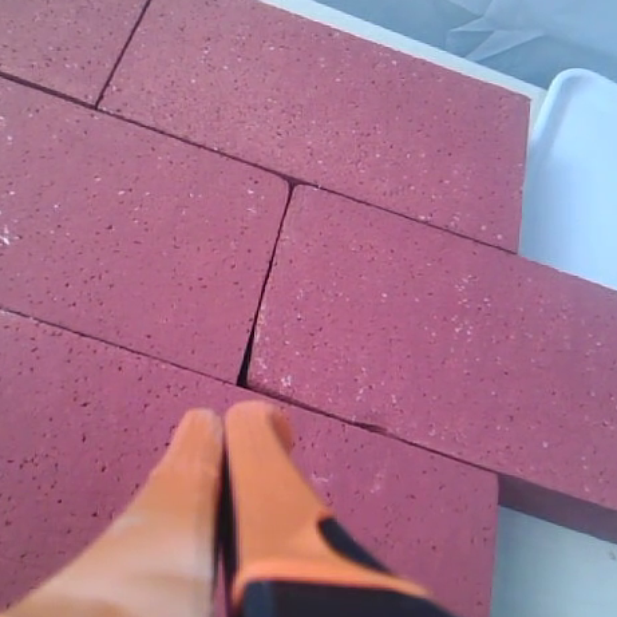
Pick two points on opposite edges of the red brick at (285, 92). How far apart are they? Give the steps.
Real size ≈ 23.1 cm
Endpoints: (134, 38), (522, 177)
Apparent size = √((522 - 134)² + (177 - 38)²) = 412 px
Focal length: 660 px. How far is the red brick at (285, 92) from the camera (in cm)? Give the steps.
Distance = focal length × real size / apparent size = 660 × 23.1 / 412 = 37.0 cm
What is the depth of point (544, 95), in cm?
48.7
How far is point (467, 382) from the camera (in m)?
0.314
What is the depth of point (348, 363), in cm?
30.7
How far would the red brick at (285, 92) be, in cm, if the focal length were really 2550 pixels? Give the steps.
Distance = focal length × real size / apparent size = 2550 × 23.1 / 412 = 143.0 cm
